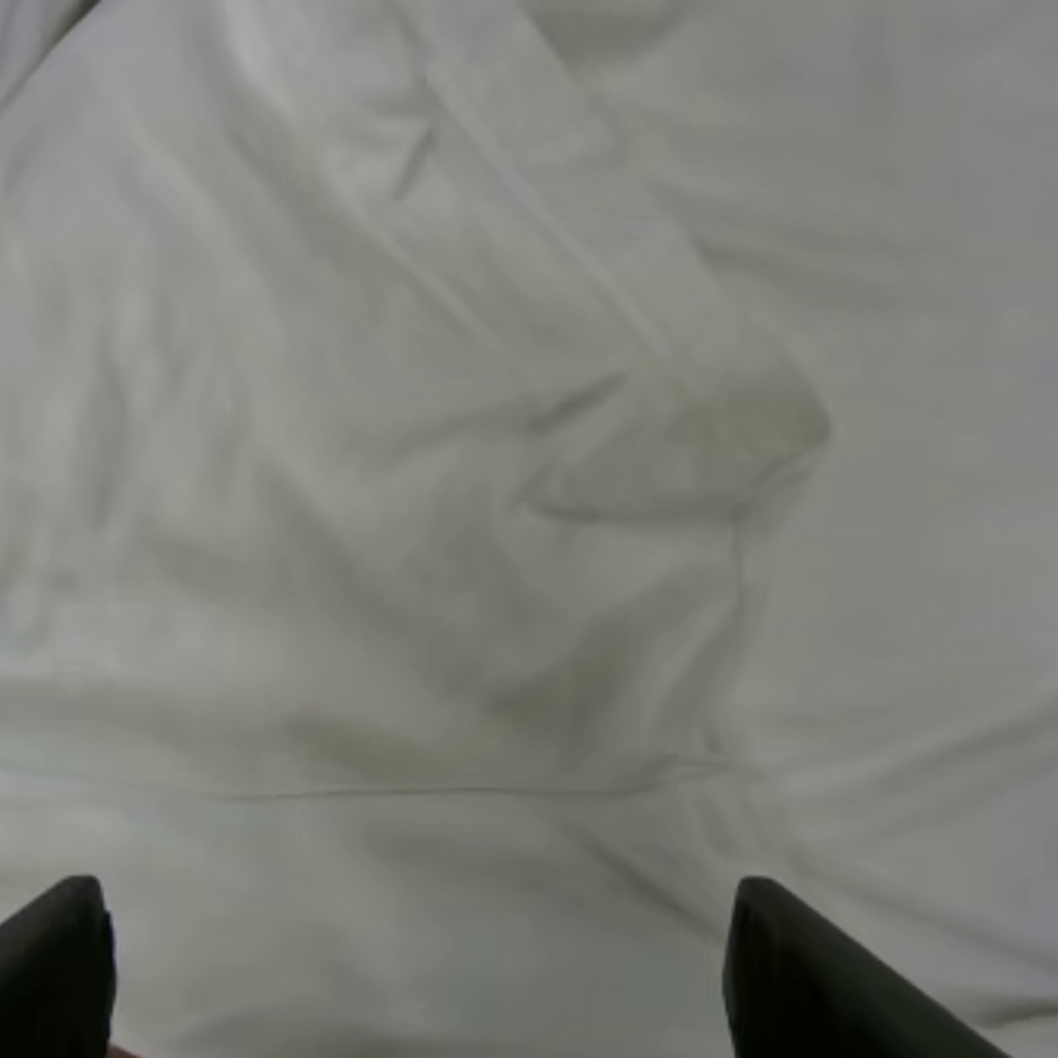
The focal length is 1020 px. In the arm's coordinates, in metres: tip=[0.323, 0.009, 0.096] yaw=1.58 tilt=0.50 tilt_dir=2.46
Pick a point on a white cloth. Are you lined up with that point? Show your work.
White cloth: at (221, 550)
Going straight down, the gripper lands at: (239, 699)
Error right in the picture: about -0.004 m
Error up in the picture: about 0.029 m
Picture right, in the arm's axes = (cos(yaw), sin(yaw)) = (cos(1.58), sin(1.58)) = (-0.009, 1.000)
Picture up, in the arm's axes = (-sin(yaw), cos(yaw)) = (-1.000, -0.009)
Move = error right * picture right + error up * picture up = -0.004 * (-0.009, 1.000) + 0.029 * (-1.000, -0.009) = (-0.029, -0.004) m
New position = tip + move = (0.323, 0.009) + (-0.029, -0.004) = (0.294, 0.005) m
Distance to move = sqrt((-0.029)^2 + (-0.004)^2) = 0.029 m
Lined up (within 0.02 m)? 0.029 >= 0.02, so no
